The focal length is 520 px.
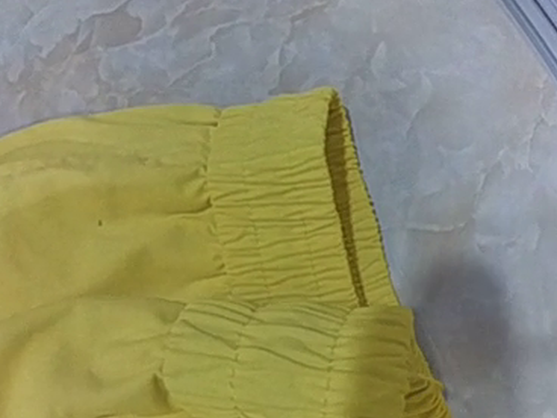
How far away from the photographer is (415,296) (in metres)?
0.210

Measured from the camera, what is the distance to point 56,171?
21.5 cm

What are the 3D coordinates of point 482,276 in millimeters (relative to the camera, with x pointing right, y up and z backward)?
(88, -29, -210)

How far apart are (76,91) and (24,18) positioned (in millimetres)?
66

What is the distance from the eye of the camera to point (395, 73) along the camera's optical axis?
0.235 metres

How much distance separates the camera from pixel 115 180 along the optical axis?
21.3 cm

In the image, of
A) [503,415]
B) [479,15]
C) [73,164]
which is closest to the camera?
[503,415]

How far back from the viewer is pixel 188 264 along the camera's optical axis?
21.1cm

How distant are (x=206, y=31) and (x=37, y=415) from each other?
0.629 ft

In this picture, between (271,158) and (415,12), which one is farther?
(415,12)

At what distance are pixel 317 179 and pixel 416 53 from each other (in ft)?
0.297

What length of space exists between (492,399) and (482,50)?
6.57 inches

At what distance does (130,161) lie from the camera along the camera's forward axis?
0.217 metres

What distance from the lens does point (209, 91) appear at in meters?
0.238

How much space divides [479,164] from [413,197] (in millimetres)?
35

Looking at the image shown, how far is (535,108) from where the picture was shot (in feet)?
0.746

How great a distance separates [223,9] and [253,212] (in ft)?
0.372

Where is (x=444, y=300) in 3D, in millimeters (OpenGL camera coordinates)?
(70, -39, -209)

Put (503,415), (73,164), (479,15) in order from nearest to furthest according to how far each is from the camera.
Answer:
(503,415), (73,164), (479,15)

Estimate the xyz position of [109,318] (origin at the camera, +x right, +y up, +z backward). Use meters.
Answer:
(-0.068, -0.043, -0.197)

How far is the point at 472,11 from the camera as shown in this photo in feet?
0.794

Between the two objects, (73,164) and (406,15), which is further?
(406,15)

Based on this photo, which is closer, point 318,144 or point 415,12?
point 318,144
